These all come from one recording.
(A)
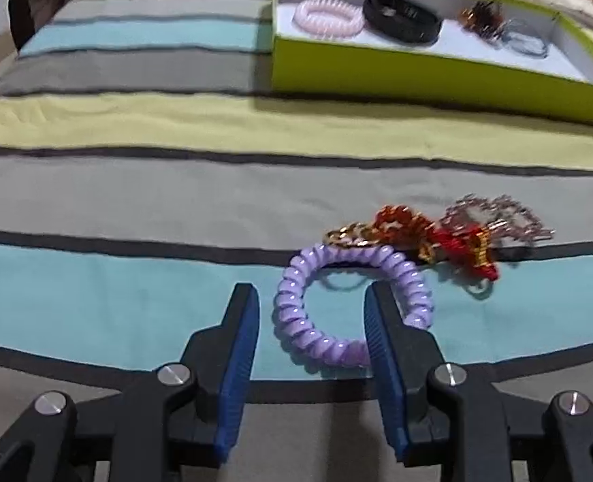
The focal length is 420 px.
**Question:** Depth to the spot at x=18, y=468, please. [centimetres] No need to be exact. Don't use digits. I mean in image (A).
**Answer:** six centimetres

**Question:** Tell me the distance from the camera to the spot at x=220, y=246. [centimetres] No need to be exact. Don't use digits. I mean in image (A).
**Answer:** sixteen centimetres

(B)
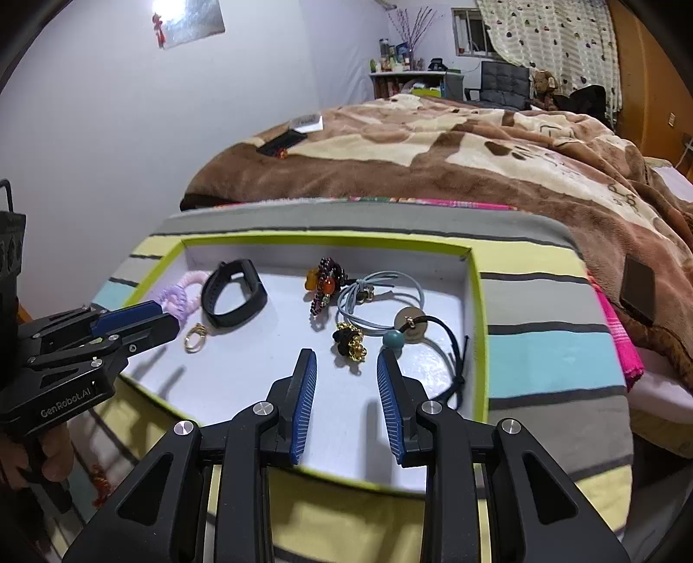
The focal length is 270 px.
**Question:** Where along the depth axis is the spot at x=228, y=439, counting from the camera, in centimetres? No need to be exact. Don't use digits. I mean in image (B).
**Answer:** six centimetres

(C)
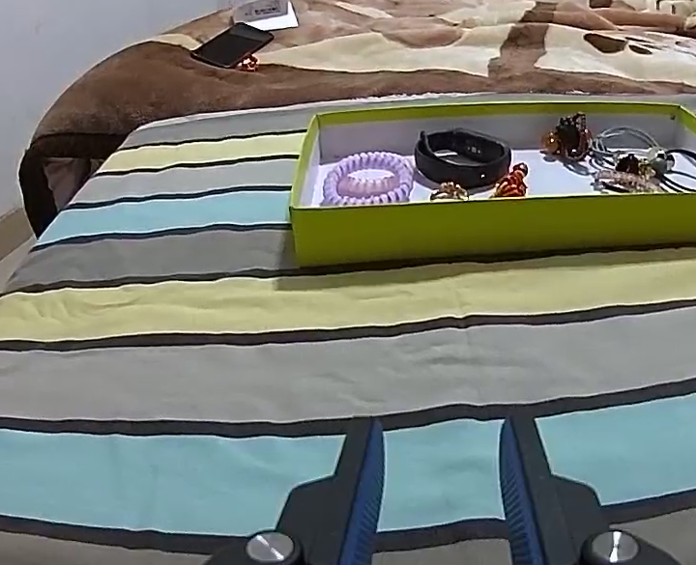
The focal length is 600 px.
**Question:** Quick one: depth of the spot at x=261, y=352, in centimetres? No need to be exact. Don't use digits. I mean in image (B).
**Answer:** seventeen centimetres

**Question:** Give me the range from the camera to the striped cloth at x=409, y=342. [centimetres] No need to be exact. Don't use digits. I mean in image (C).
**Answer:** twenty-five centimetres

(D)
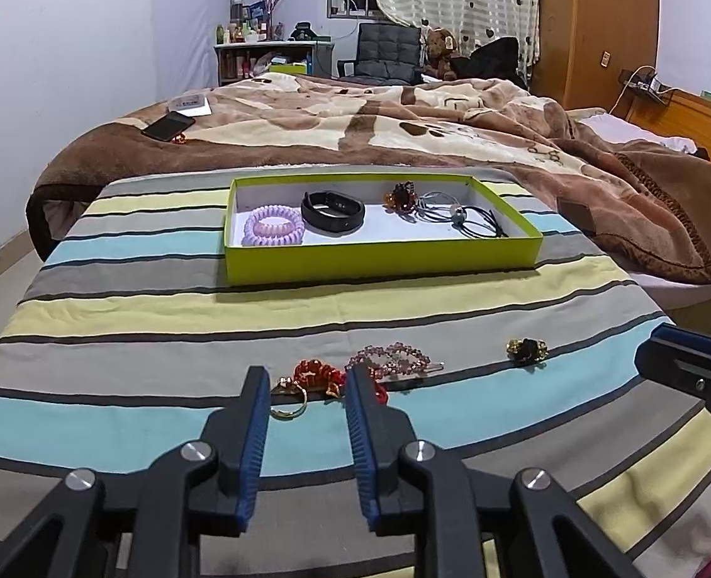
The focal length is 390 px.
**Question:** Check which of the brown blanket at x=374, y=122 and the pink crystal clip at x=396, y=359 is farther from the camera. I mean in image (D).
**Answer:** the brown blanket

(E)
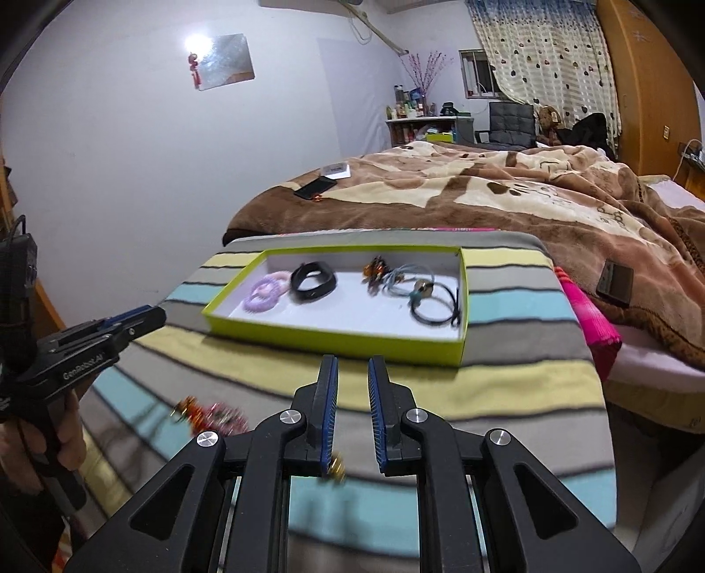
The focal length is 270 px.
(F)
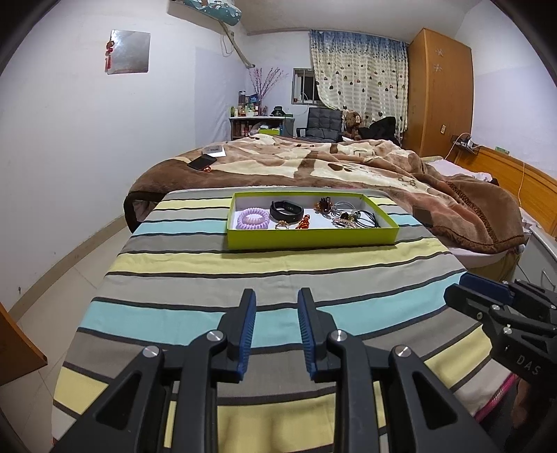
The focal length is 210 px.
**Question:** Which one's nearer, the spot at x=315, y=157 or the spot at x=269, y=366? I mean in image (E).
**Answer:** the spot at x=269, y=366

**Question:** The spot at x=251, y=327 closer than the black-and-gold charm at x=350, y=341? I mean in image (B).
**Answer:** no

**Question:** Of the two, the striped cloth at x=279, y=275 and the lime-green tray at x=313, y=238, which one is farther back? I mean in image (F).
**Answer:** the lime-green tray

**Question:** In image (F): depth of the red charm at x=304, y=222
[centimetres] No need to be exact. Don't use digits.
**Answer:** thirty-six centimetres

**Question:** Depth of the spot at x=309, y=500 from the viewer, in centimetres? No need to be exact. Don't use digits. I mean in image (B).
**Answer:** ten centimetres

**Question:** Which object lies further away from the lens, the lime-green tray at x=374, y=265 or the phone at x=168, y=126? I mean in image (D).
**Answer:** the phone

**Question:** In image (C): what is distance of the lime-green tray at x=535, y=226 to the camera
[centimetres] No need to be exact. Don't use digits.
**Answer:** twenty-nine centimetres

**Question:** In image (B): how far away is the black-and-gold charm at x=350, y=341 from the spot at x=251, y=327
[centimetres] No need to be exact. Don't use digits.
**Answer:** eight centimetres

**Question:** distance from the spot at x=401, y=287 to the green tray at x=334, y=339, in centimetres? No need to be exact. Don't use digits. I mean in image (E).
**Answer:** twelve centimetres

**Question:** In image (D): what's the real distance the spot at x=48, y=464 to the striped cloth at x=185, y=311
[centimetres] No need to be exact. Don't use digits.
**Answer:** fourteen centimetres

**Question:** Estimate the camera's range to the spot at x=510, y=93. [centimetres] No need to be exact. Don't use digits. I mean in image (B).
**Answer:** one hundred thirty-seven centimetres

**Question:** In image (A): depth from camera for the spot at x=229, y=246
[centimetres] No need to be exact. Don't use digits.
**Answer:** sixteen centimetres

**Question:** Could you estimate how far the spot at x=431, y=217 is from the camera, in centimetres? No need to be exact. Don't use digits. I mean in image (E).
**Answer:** sixty centimetres

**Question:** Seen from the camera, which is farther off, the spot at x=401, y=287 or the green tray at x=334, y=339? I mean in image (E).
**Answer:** the spot at x=401, y=287

